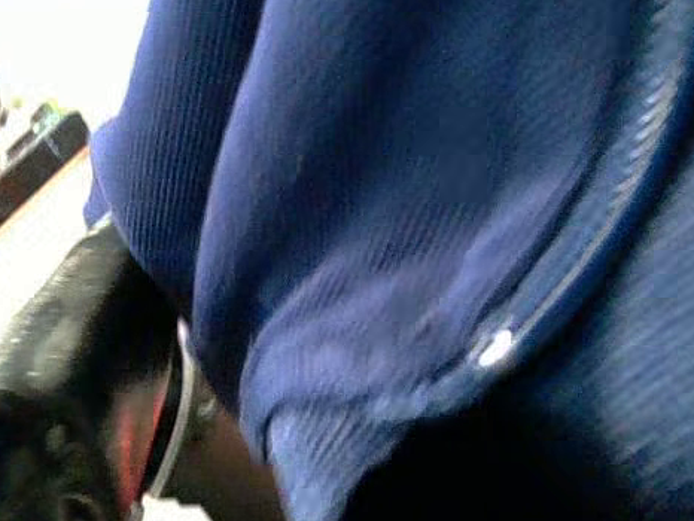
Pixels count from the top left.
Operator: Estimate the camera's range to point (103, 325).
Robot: That's 0.063 meters.
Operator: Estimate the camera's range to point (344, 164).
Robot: That's 0.061 meters.
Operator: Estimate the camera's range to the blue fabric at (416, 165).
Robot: That's 0.060 meters.
